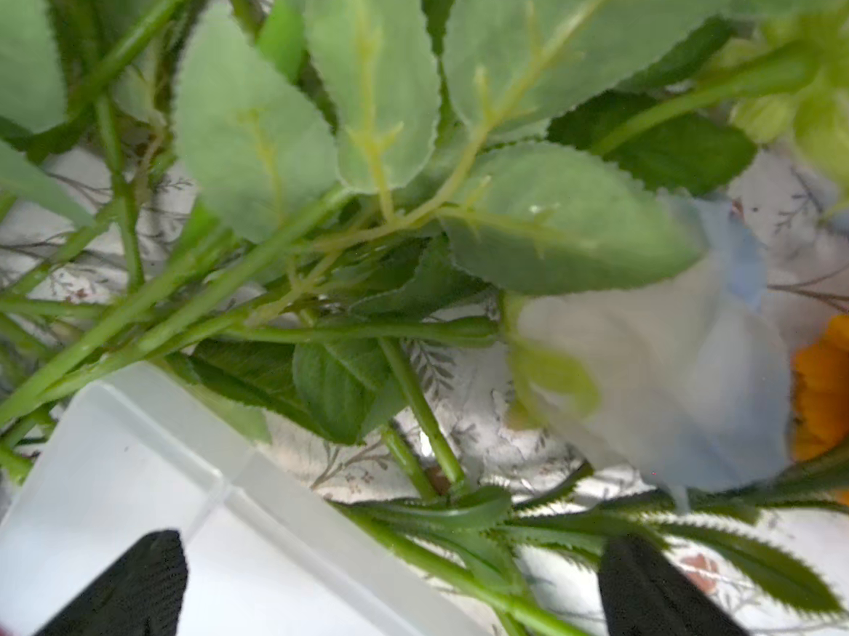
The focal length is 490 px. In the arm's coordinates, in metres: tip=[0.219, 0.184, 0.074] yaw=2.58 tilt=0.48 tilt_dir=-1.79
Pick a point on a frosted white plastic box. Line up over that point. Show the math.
Frosted white plastic box: pixel (318, 635)
Spot straight below the gripper: (431, 451)
Gap right in the picture ≈ -0.024 m
Gap up in the picture ≈ -0.030 m
Picture right, in the arm's axes = (cos(yaw), sin(yaw)) = (cos(2.58), sin(2.58)) = (-0.846, 0.533)
Picture up, in the arm's axes = (-sin(yaw), cos(yaw)) = (-0.533, -0.846)
Move = gap right × picture right + gap up × picture up = -0.024 × (-0.846, 0.533) + (-0.030) × (-0.533, -0.846) = (0.036, 0.013) m
Target = tip + move = (0.219, 0.184) + (0.036, 0.013) = (0.255, 0.197) m
Distance to move = √(0.036² + 0.013²) = 0.038 m
Already lined up (within 0.02 m)? 0.038 ≥ 0.02, so no
